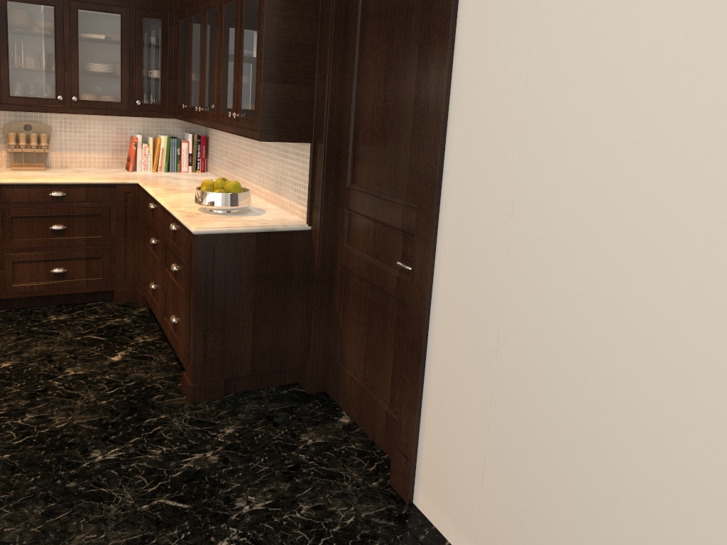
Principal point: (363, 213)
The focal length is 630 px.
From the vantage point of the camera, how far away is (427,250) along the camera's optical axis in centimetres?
234

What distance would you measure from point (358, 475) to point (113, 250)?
270 centimetres

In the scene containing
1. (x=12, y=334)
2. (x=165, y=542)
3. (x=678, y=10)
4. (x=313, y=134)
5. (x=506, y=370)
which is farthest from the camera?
(x=12, y=334)

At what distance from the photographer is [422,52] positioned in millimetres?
2544

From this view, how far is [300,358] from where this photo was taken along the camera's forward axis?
3.46 metres

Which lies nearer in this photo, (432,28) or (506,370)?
(506,370)

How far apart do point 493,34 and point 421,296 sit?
997 millimetres

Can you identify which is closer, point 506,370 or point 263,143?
point 506,370

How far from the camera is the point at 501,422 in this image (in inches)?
79.9

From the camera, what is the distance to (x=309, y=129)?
10.7ft

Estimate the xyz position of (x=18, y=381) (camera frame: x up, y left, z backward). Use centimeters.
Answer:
(-88, 181, -330)

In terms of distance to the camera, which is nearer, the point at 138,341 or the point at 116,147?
the point at 138,341

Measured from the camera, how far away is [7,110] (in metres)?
4.30

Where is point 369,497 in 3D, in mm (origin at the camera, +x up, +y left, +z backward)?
(-1148, -24, -2535)

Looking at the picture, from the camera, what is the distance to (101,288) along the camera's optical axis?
4.53 m

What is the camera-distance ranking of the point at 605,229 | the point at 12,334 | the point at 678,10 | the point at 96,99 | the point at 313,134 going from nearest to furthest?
the point at 678,10, the point at 605,229, the point at 313,134, the point at 12,334, the point at 96,99

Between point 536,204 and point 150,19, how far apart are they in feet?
12.3

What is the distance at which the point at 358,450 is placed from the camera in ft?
9.39

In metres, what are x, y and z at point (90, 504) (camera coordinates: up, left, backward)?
(-1.10, 1.03, -2.37)

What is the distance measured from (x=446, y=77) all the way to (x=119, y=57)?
321 cm

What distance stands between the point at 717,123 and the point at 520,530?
136 cm

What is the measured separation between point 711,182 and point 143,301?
156 inches

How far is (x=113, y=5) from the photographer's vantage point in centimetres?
449
